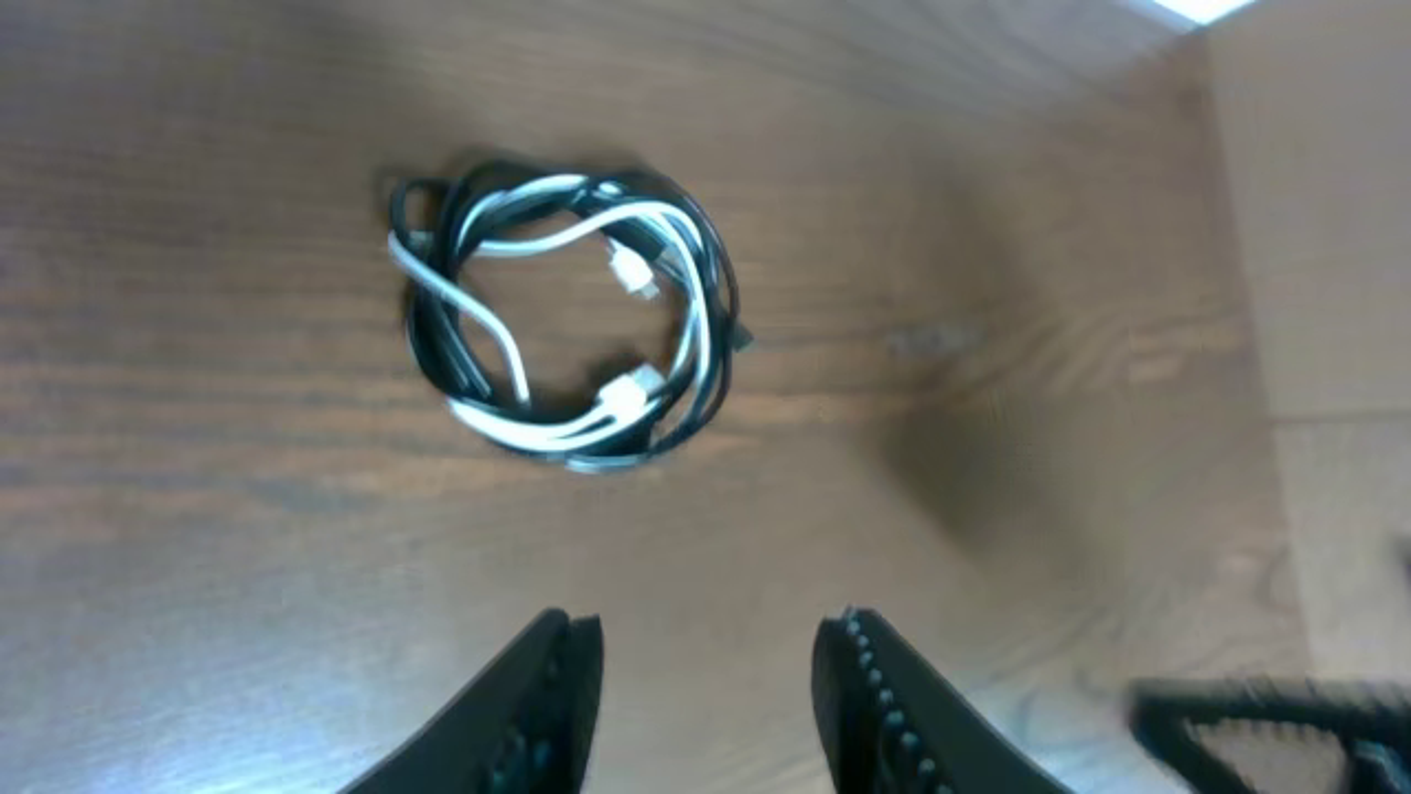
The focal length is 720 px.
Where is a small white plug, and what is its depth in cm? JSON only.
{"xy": [629, 265], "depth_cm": 31.6}
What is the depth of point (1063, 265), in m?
0.526
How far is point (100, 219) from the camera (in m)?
0.216
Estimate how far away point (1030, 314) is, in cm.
49.4
